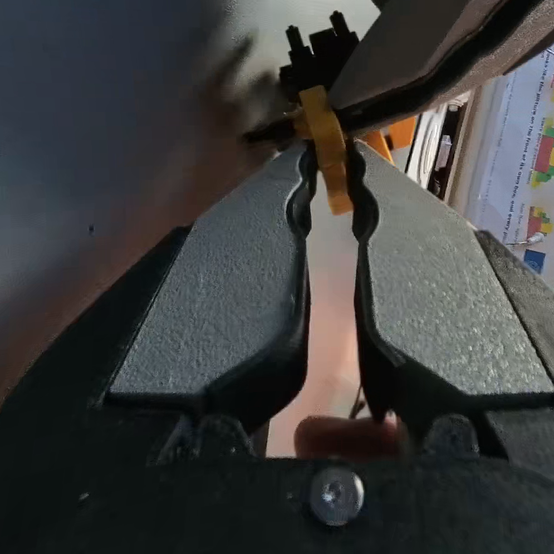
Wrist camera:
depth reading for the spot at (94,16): 3.5 inches
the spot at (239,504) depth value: 2.2 inches
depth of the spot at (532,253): 16.4 inches
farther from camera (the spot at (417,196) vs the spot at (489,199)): the spot at (489,199)
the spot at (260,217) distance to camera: 3.9 inches
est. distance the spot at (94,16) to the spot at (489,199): 15.4 inches
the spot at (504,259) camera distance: 3.3 inches
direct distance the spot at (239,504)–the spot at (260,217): 2.3 inches
